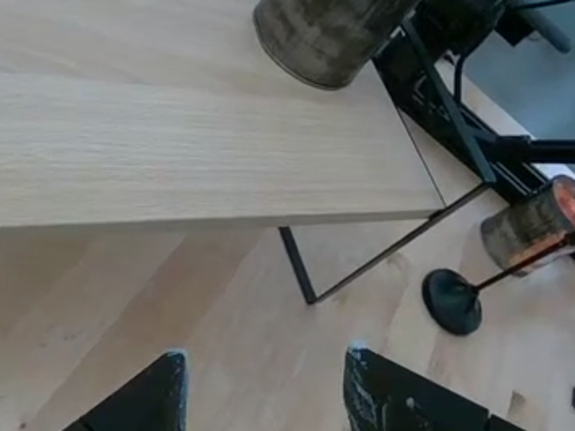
[request] The dark cylindrical can at [326, 21]: how far in front of the fingers, along the direction the hand points?
[reply] 216 millimeters.
[request] In the picture from the camera on the wrist, what's the up/down difference between the dark cylindrical can at [326, 21] and the gripper's direction line?
[reply] Up: 89 millimeters.
[request] How much left-right adjustment before the fingers are lined up with the dark cylindrical can at [326, 21]?
[reply] Right: 50 millimeters.
